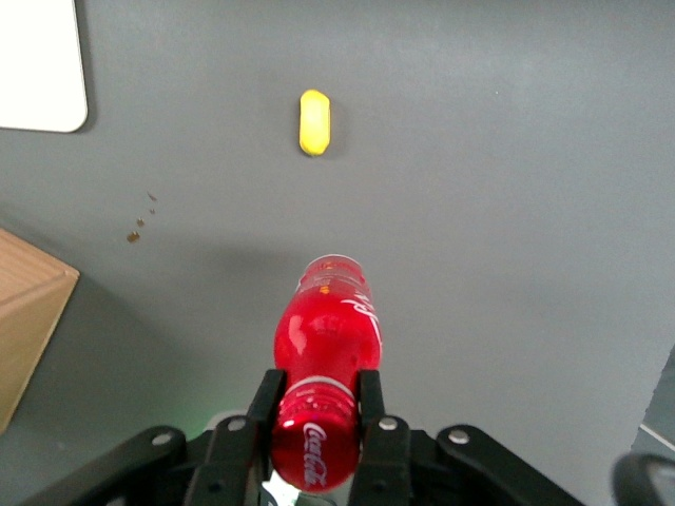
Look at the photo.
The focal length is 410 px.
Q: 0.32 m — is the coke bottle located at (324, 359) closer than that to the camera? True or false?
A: True.
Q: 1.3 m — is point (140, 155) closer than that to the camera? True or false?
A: True.
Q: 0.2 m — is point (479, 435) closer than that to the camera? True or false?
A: True.
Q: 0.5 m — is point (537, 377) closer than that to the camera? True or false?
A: False.
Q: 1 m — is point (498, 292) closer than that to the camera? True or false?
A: True.
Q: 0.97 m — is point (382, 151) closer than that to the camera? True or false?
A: True.
